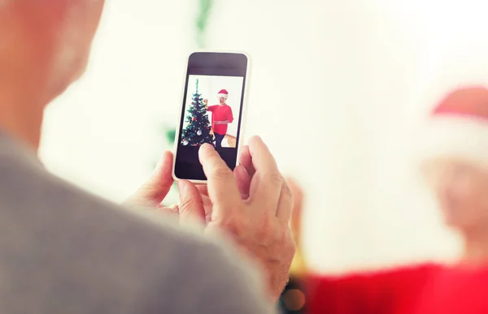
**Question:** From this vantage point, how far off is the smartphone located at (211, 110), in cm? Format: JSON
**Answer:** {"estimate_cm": 63.2}

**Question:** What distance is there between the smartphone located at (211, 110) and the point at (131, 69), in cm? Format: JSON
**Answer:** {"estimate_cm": 13.8}

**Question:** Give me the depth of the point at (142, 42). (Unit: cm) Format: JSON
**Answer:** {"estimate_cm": 72.6}

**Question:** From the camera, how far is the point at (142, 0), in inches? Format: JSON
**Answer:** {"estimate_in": 28.9}

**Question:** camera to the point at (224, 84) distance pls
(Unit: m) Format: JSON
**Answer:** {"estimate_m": 0.633}

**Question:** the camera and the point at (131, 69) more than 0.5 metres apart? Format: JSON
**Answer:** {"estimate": true}

